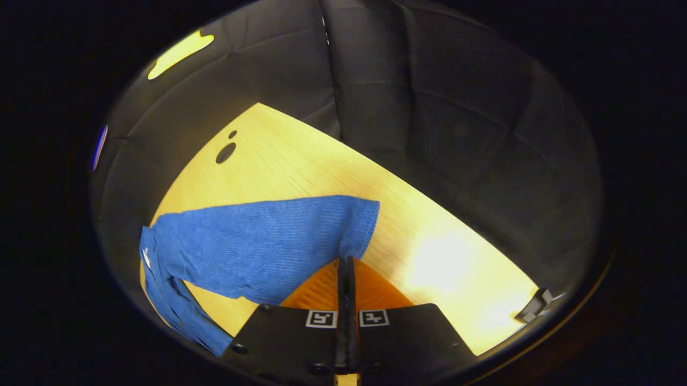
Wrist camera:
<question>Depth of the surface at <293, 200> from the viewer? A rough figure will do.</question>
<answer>18 centimetres.</answer>
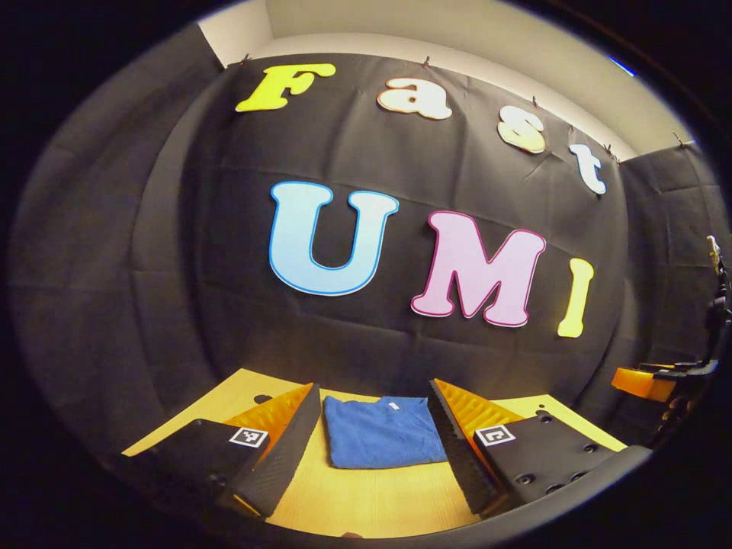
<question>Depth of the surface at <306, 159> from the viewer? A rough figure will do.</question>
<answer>58 centimetres.</answer>
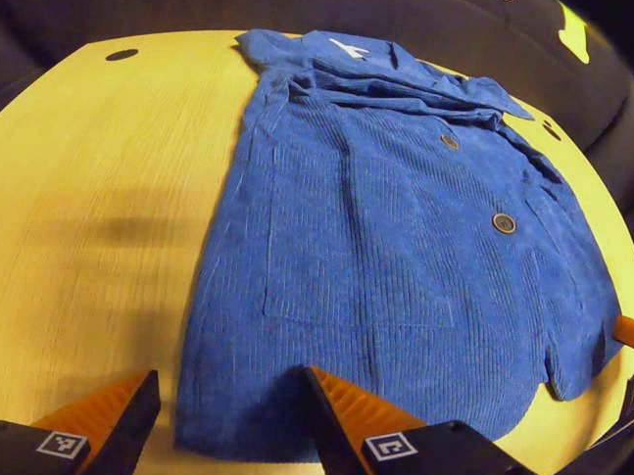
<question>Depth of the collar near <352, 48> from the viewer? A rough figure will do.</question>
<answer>47 centimetres.</answer>
